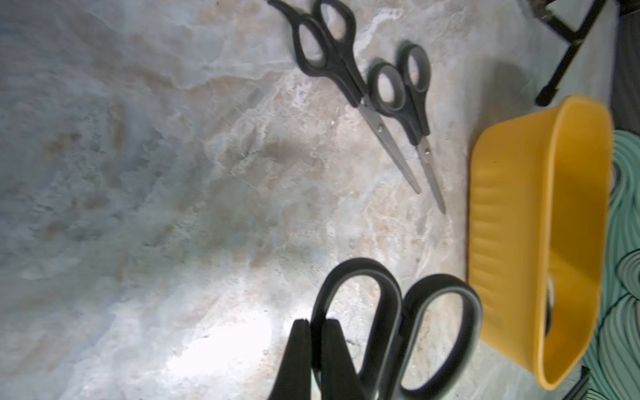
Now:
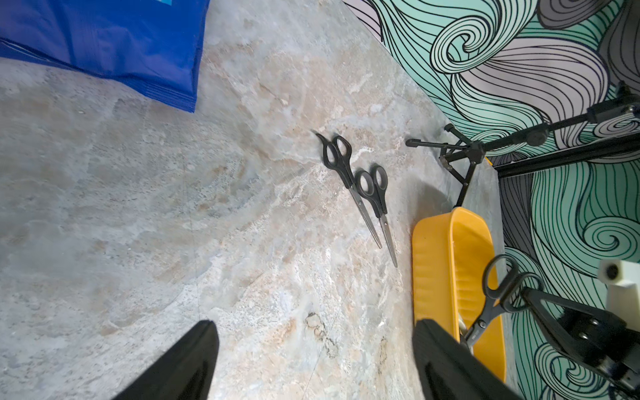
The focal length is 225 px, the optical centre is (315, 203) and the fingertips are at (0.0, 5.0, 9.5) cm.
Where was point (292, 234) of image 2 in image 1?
[259, 221]
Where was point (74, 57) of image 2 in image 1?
out of view
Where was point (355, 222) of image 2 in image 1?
[374, 163]
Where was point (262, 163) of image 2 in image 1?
[161, 101]
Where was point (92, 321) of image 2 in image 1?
out of view
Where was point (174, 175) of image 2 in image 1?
out of view
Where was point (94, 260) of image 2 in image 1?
out of view
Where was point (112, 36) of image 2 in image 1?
out of view
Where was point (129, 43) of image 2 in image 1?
out of view
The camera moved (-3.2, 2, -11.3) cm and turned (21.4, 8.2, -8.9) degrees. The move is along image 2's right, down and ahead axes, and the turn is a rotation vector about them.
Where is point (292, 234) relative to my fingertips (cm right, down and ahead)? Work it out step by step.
Match in image 1: (259, 221)
Lens distortion: small
Without the rotation = (259, 221) rotated by (-21.4, -8.2, 8.9) degrees = (205, 302)
Disparity in x = 205 − 292 = -87 px
Pixels from centre = 205 − 315 = -110 px
Depth = (focal length × move right − pixels from centre × move ahead) ÷ disparity = (225 × (-3.2) − (-110) × (-11.3)) ÷ (-87) = (-720 − 1243) ÷ (-87) = -1963 ÷ (-87) = 22.6 cm
Right of the camera ≈ -2.4 cm
Down from the camera ≈ 2.9 cm
Offset = (right, down, depth) − fingertips = (-2.4, 2.9, 22.6) − (0.0, 5.0, 9.5) = (-2.4, -2.1, 13.1) cm
Would the fingertips close on that exact spot? no
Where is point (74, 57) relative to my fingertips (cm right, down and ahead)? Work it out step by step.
Match in image 1: out of view, so can't triangulate
Depth by eye ≈ 14.0 cm
Right of the camera ≈ -15.1 cm
Down from the camera ≈ -8.6 cm
Offset = (right, down, depth) − fingertips = (-15.1, -8.6, 14.0) − (0.0, 5.0, 9.5) = (-15.1, -13.6, 4.5) cm
Would the fingertips close on that exact spot? no
